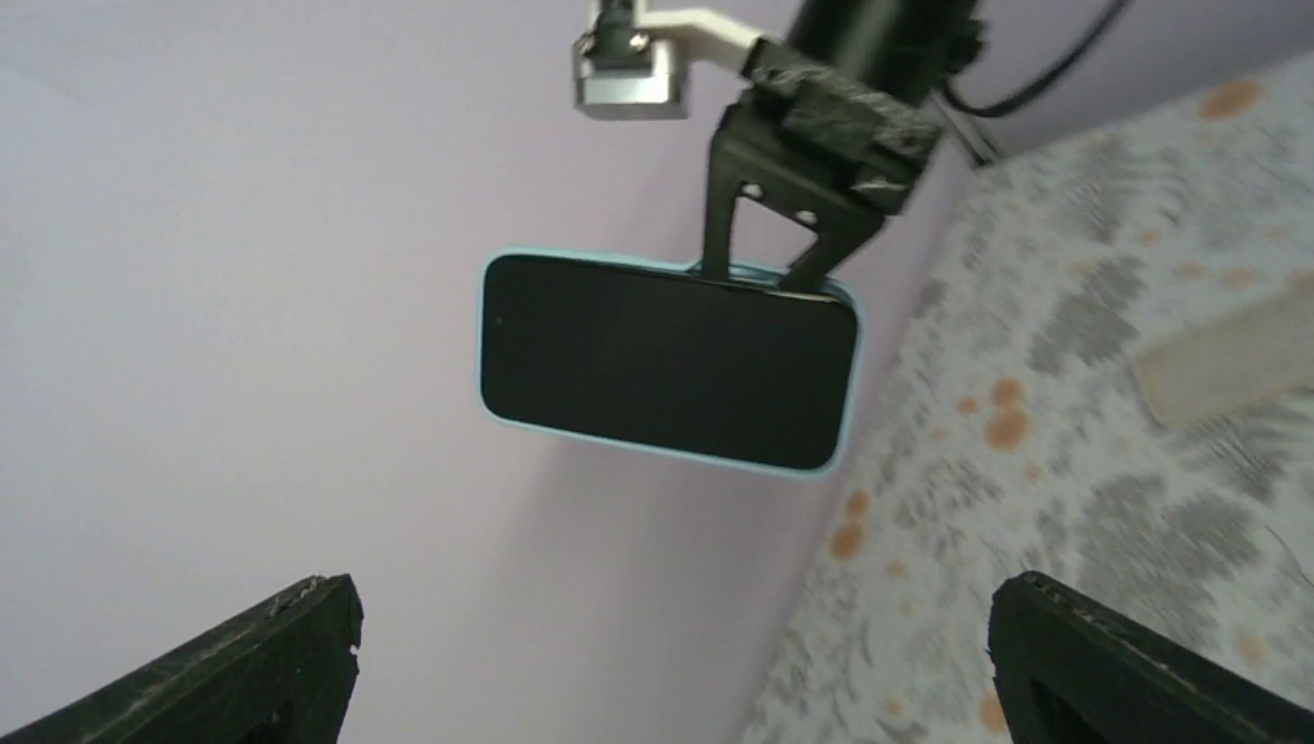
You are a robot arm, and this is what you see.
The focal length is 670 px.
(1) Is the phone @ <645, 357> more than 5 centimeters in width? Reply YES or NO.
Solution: YES
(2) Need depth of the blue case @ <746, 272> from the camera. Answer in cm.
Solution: 25.9 centimeters
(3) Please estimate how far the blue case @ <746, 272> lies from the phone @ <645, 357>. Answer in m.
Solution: 0.051 meters
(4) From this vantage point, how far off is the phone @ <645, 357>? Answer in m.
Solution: 0.260 meters
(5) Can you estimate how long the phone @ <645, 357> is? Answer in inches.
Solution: 5.8 inches
